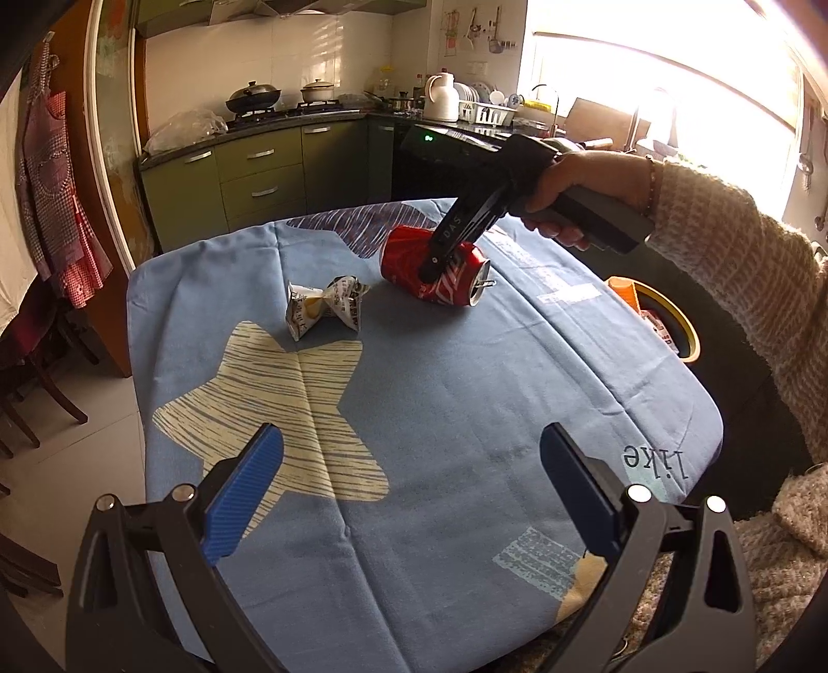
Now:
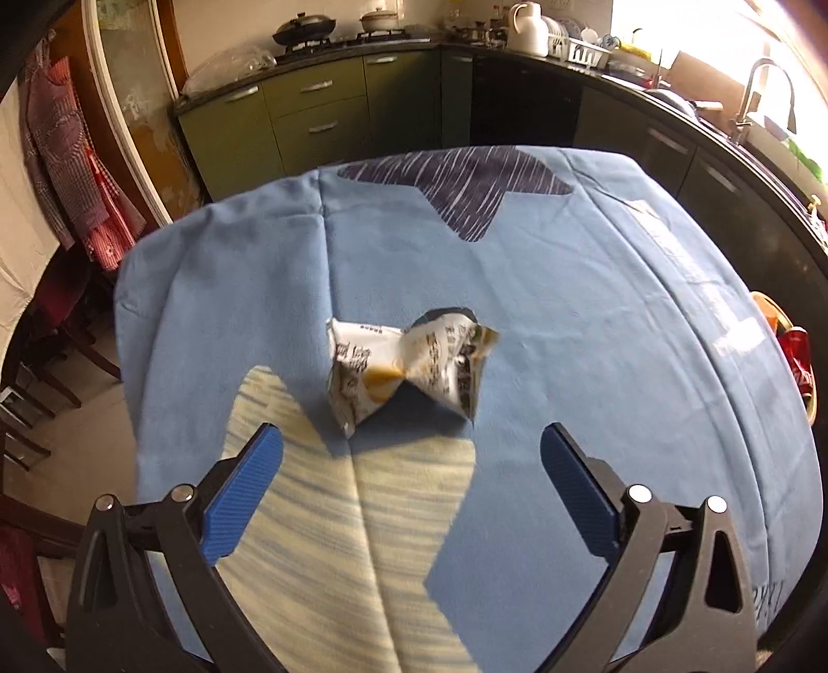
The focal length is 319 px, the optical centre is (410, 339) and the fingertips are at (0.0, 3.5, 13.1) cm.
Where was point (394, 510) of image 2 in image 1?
[319, 372]
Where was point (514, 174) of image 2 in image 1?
[397, 219]
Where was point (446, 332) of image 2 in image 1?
[342, 282]
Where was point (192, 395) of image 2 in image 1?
[200, 339]
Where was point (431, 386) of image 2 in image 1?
[335, 305]
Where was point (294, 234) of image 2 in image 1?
[261, 258]
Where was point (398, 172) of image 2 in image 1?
[323, 222]
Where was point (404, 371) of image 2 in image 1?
[323, 296]
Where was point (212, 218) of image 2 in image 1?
[206, 248]
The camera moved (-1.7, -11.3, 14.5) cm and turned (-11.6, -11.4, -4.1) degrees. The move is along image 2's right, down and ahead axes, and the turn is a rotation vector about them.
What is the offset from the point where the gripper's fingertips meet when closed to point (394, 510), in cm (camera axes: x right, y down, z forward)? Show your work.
Match in image 1: (319, 372)
Lens distortion: too large to triangulate
Depth ≈ 13.7 cm
Right of the camera ≈ -0.8 cm
Down from the camera ≈ 8.1 cm
From the fingertips = (right, down, depth) - fingertips = (-0.8, 8.1, 13.7) - (0.0, 3.5, 13.1) = (-0.8, 4.6, 0.6) cm
Between the fingers? no
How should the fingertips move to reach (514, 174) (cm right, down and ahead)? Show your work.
Match in image 1: (397, 219)
Lens distortion: too large to triangulate
Depth ≈ 27.4 cm
Right of the camera ≈ 10.3 cm
Down from the camera ≈ -16.4 cm
From the fingertips = (right, down, depth) - fingertips = (10.3, -16.4, 27.4) - (0.0, 3.5, 13.1) = (10.3, -19.9, 14.3) cm
Between the fingers? no
